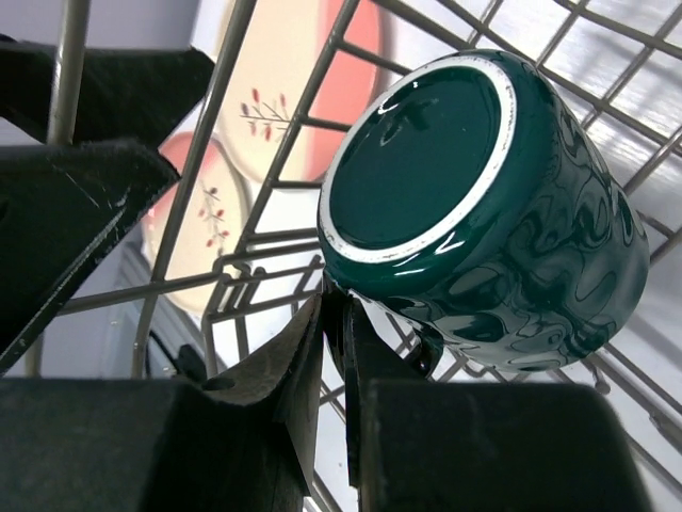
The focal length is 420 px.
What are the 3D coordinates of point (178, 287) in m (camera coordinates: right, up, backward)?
(-0.067, -0.013, -0.164)

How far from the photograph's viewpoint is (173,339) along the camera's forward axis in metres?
0.54

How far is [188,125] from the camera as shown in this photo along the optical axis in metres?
0.48

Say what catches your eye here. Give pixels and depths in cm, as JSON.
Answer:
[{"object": "mug", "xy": [501, 204], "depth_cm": 9.9}]

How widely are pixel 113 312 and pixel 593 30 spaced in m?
0.70

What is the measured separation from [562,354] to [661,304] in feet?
0.39

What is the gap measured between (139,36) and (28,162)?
0.47 metres

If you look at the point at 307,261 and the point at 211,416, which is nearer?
the point at 211,416

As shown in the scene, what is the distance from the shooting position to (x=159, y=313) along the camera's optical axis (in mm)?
561

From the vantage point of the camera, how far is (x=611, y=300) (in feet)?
0.45

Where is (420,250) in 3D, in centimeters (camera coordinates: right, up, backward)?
(1.8, 0.1, -10.6)

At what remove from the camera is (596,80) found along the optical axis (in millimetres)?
224

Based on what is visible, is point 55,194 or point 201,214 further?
point 201,214

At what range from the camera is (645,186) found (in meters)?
0.21

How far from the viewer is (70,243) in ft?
0.34

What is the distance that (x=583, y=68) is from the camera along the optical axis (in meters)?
0.23

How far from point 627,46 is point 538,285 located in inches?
7.01
